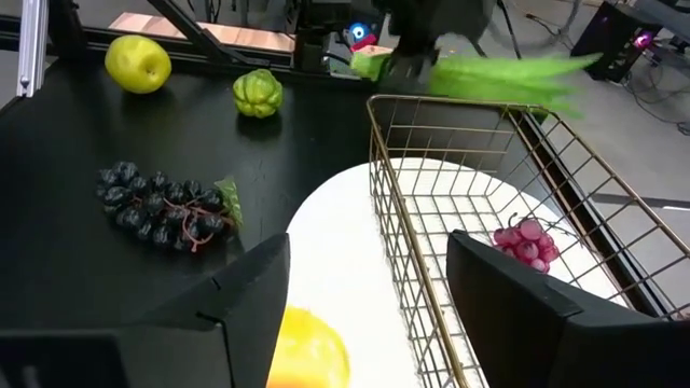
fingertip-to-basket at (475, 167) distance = 430 millimeters
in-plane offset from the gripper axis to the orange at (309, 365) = 33 millimeters left and 137 millimeters down
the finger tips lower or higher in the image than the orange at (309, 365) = higher
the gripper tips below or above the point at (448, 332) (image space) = above
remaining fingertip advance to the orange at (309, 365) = 84 millimeters
